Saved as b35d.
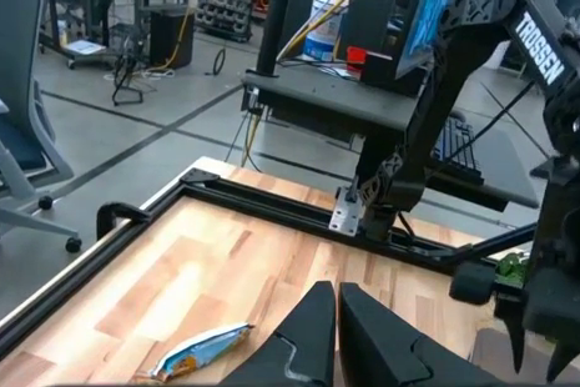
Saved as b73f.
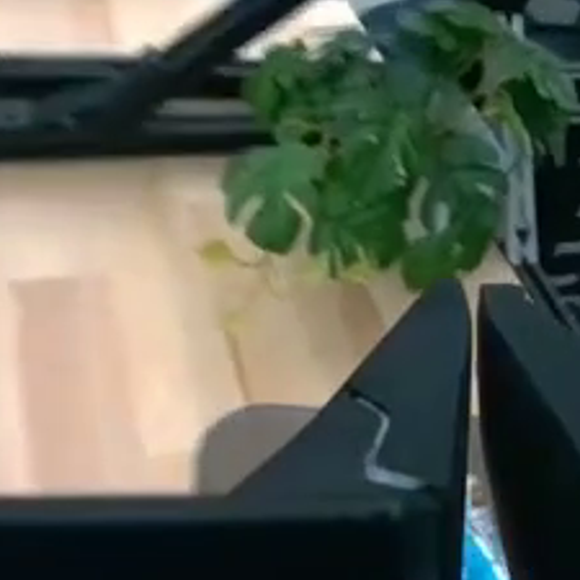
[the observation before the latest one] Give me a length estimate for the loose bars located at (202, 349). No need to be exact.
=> At its longest, the loose bars located at (202, 349) measures roughly 5 inches.
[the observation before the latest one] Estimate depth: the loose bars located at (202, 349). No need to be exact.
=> The camera is separated from the loose bars located at (202, 349) by 18 inches.
